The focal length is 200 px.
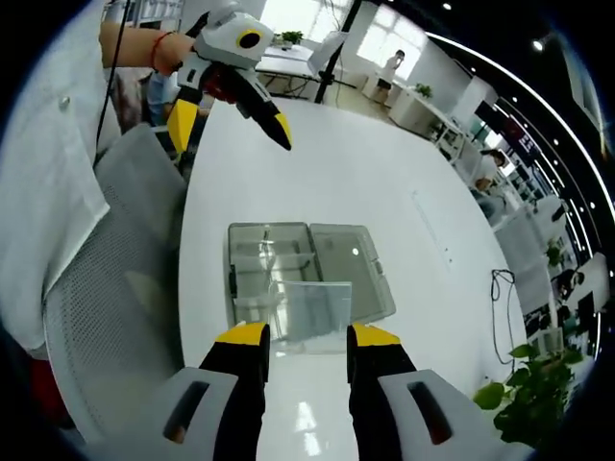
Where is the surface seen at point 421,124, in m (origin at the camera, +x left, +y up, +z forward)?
(-2.233, 2.180, 3.116)

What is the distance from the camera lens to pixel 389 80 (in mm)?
3095

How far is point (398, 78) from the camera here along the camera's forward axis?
3358 mm

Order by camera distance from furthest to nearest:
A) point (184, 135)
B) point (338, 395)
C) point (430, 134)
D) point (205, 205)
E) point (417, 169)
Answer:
point (430, 134) → point (417, 169) → point (205, 205) → point (338, 395) → point (184, 135)

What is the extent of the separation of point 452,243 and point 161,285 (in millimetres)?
684

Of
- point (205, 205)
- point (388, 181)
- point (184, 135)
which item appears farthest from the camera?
point (388, 181)

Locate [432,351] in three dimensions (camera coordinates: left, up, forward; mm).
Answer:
(-242, -226, 290)

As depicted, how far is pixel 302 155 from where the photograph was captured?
1.544 ft

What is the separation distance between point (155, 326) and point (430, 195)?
0.765m

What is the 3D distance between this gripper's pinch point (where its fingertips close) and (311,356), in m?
0.158

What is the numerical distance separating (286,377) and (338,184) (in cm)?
39.1

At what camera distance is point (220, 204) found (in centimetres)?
32.9

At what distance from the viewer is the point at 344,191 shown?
0.441 meters

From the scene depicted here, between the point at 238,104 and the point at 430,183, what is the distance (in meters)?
0.681

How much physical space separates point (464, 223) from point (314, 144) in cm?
60.0

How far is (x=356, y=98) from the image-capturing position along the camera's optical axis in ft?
11.219

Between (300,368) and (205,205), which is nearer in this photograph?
(300,368)

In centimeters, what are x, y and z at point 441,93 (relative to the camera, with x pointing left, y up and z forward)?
(-334.9, 354.6, 332.3)

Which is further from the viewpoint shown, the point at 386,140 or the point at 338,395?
the point at 386,140

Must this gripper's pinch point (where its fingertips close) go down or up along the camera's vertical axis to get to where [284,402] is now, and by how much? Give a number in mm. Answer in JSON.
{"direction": "down", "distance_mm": 157}

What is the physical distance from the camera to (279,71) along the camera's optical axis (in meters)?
0.592

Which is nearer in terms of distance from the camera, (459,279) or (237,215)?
(237,215)

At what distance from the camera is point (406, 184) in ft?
1.830

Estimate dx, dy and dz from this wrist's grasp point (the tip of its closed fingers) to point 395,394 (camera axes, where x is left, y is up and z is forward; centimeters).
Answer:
(-2.4, 1.2, -8.1)

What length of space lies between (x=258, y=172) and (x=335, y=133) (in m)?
0.333

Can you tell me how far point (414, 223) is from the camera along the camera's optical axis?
1.528 ft

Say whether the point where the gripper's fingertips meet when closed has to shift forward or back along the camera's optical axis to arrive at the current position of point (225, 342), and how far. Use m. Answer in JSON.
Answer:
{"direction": "back", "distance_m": 0.046}
